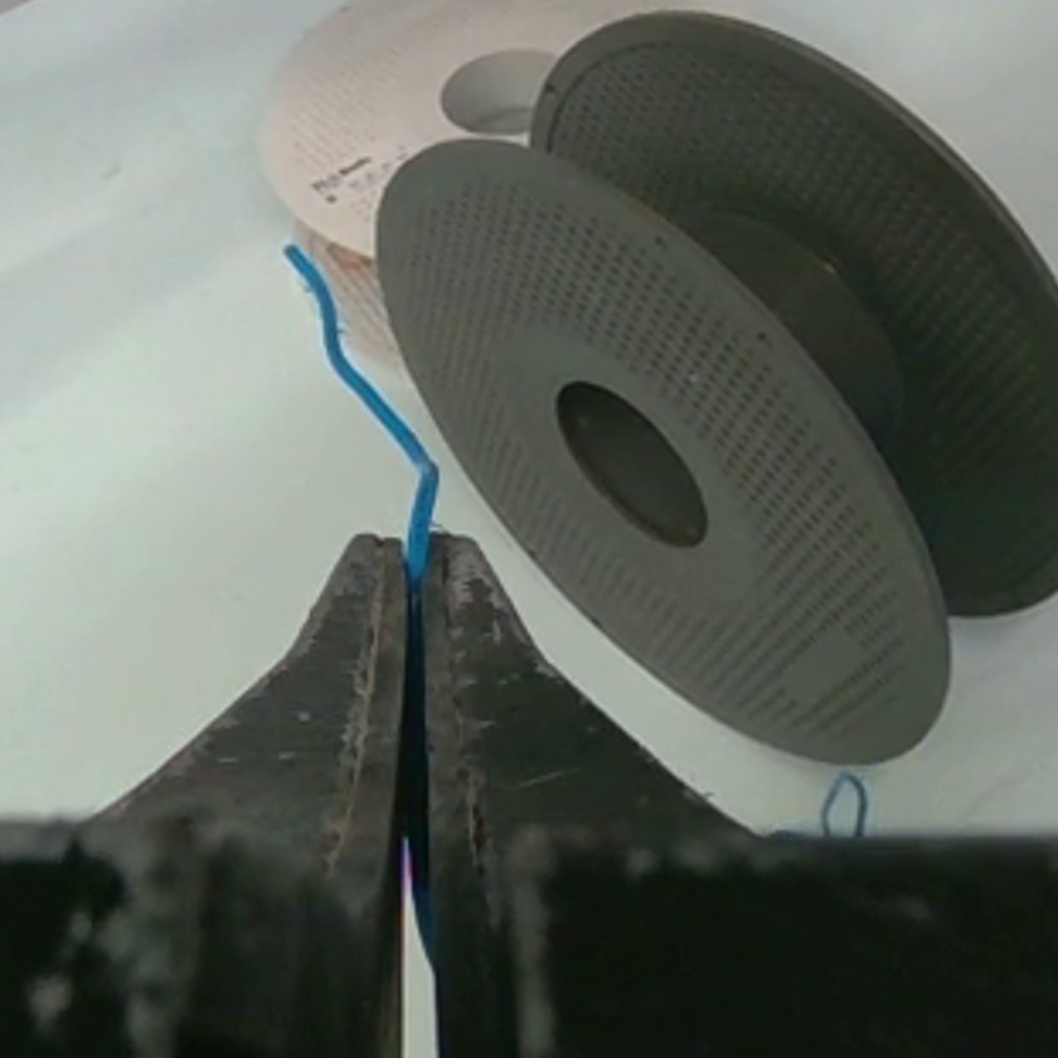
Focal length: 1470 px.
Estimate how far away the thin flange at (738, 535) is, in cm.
36.1
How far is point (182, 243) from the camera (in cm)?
63.7
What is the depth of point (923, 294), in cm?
35.4
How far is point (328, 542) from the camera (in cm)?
51.6
